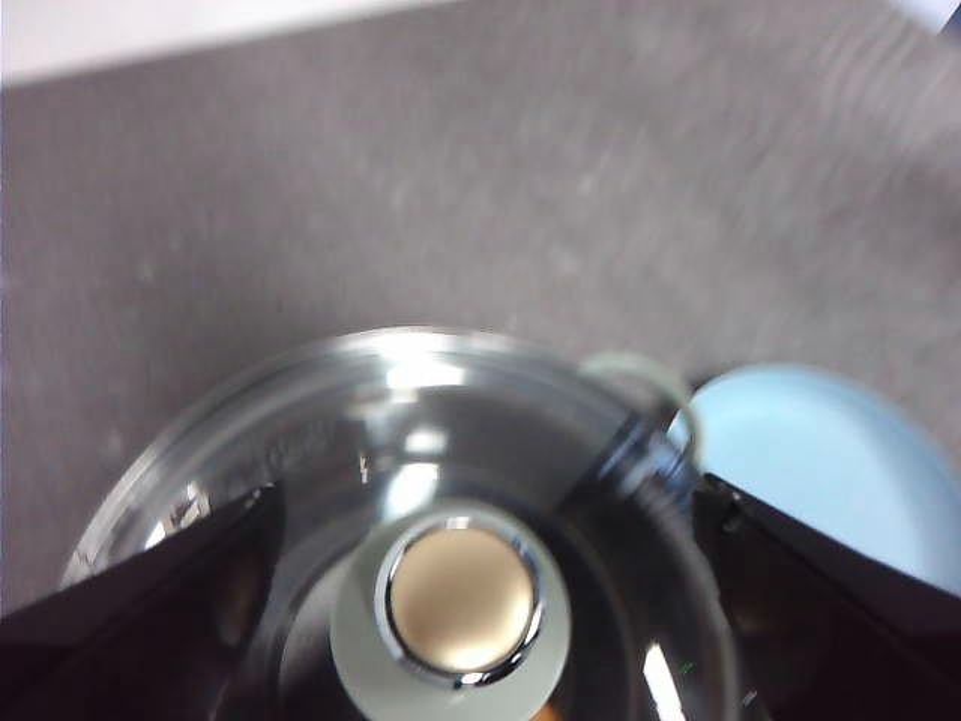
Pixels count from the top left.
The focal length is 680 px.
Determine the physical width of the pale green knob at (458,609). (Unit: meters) Close to 0.038 meters.
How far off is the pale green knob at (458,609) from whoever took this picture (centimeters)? Maybe 18.5 centimeters.
